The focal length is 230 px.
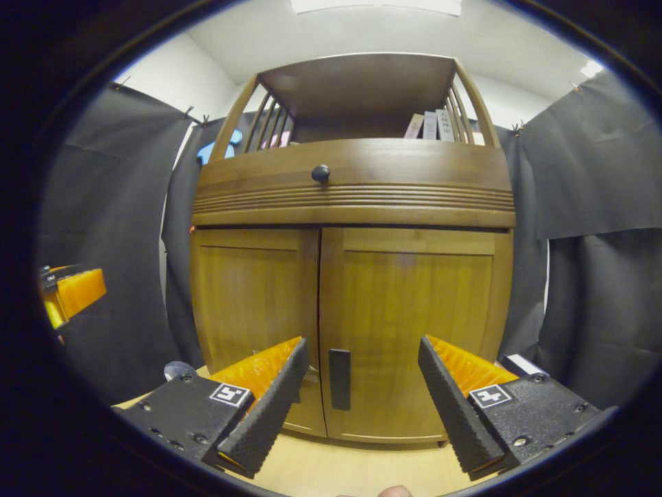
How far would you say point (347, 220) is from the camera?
0.921ft

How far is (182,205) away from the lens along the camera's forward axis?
0.819 m

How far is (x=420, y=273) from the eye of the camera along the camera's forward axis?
0.257m

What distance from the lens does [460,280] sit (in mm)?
242

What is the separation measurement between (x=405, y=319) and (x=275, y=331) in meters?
0.195

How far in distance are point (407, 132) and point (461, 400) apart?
26.36 inches

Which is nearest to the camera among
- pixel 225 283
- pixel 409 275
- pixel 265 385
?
pixel 265 385

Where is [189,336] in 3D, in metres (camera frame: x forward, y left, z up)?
(0.751, 0.641, -0.419)

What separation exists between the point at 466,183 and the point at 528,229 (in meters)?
0.895

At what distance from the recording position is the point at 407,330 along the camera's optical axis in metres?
0.258

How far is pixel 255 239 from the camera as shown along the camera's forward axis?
0.324m

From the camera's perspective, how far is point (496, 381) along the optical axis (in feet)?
0.204

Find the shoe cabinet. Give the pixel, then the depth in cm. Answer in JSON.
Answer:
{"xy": [349, 276], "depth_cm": 28.2}

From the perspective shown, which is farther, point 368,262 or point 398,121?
point 398,121

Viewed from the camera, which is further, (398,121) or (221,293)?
(398,121)

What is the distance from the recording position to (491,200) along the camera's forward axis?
23.3cm

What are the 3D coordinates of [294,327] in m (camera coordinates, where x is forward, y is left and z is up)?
(0.303, 0.056, -0.130)

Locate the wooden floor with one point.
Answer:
(335, 469)

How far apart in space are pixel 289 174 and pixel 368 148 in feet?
0.410
